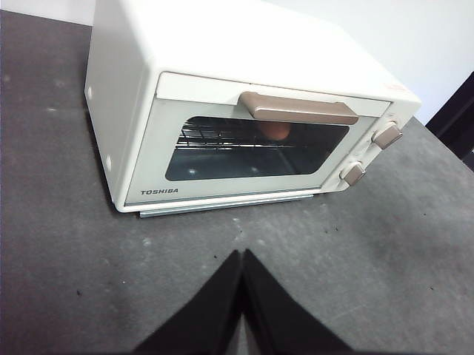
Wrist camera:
gripper lateral delta to the handle @ (265, 107) ... right: 18 millimeters
fingertip plane to the handle @ (265, 107) ... 180 millimeters
